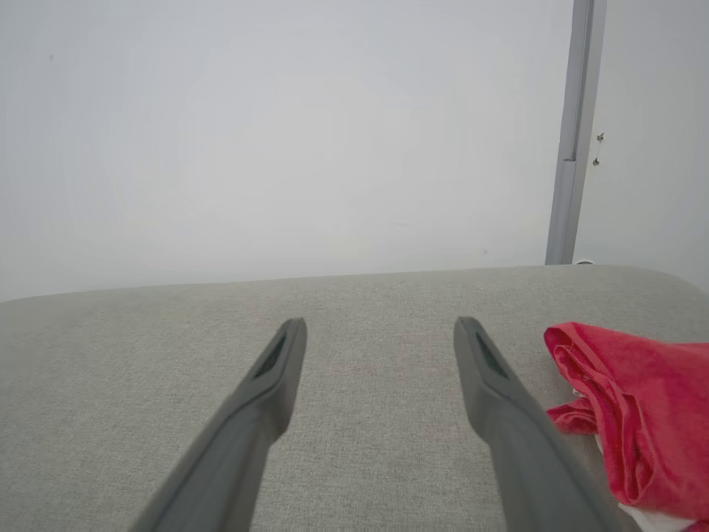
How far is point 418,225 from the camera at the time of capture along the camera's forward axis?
0.61 m

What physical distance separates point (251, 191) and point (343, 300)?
298 mm

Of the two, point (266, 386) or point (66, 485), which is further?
point (66, 485)

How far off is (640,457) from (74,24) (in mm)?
779

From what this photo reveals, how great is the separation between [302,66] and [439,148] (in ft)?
0.77

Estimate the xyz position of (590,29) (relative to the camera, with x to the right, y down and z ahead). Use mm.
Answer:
(323, -325, 467)

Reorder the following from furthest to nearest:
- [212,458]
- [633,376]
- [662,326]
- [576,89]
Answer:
[576,89] > [662,326] > [633,376] > [212,458]

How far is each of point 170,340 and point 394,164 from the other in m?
0.40

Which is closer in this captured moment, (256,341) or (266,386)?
(266,386)

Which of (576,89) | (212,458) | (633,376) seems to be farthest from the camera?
(576,89)

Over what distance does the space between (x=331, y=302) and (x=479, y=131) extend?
0.34 meters

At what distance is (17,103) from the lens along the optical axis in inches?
22.16

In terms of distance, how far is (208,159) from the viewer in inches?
23.44

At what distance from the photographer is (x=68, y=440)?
0.29 metres

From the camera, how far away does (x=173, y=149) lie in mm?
591

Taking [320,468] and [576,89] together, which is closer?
[320,468]

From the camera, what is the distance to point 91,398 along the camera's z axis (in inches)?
13.07

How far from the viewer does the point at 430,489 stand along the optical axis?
0.22 meters

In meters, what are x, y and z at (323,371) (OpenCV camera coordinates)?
(-0.027, 0.093, 0.320)

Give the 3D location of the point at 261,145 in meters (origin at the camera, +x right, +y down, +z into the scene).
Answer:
(-0.148, -0.191, 0.582)

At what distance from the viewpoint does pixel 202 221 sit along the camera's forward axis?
0.64 meters

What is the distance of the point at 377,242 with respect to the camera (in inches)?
25.00

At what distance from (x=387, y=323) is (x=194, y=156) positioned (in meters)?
0.44
